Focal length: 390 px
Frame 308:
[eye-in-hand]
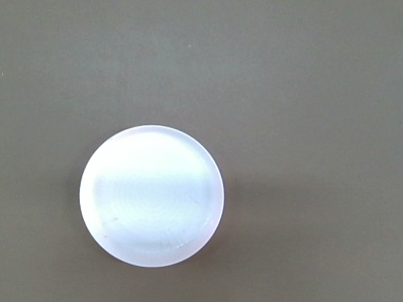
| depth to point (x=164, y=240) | 0.52 m |
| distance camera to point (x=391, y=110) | 0.53 m |
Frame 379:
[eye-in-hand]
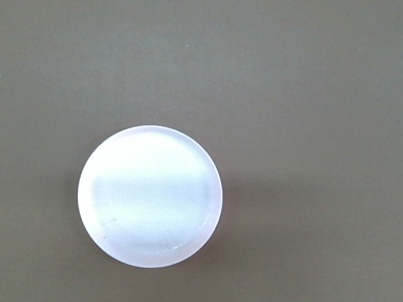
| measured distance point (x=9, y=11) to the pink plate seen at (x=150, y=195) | 0.29 m |
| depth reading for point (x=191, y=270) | 0.53 m |
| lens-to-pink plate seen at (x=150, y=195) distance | 0.51 m |
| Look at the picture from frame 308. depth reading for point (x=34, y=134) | 0.50 m |
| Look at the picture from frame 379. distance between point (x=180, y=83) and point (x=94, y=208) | 0.20 m |
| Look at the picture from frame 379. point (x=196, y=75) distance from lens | 0.51 m |
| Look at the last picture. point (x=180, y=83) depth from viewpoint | 0.51 m |
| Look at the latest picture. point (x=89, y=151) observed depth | 0.50 m |
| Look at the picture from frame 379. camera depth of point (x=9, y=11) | 0.48 m |
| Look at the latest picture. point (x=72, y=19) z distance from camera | 0.49 m |
